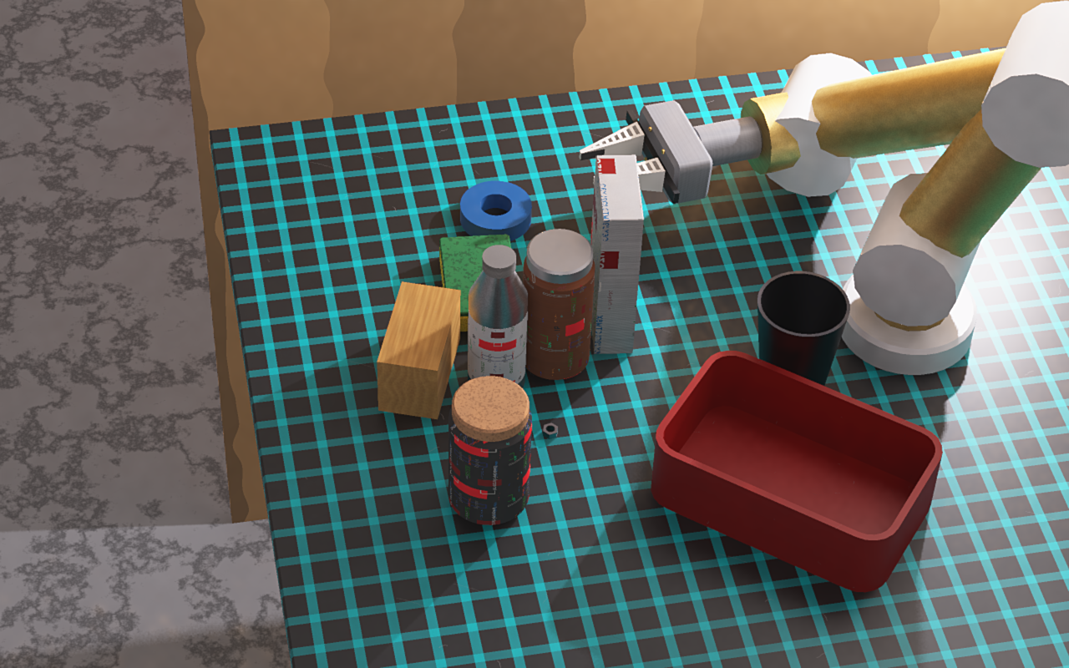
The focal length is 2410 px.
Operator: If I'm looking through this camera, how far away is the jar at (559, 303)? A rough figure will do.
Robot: It's 2.2 meters away.
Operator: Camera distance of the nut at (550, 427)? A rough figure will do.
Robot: It's about 2.2 meters away.
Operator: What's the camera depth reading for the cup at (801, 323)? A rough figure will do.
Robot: The camera is 2.2 meters from the cup at (801, 323).
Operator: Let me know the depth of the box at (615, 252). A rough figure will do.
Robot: I'd estimate 2.2 meters.
